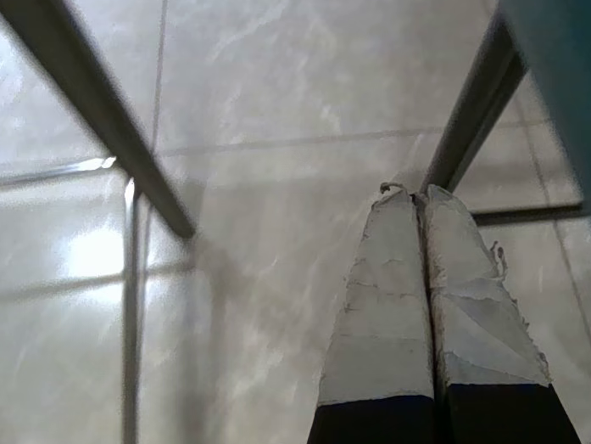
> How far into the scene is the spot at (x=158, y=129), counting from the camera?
94.4cm.
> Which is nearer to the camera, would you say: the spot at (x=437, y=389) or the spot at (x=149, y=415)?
The spot at (x=437, y=389).
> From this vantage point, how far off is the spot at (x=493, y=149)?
87.7cm.
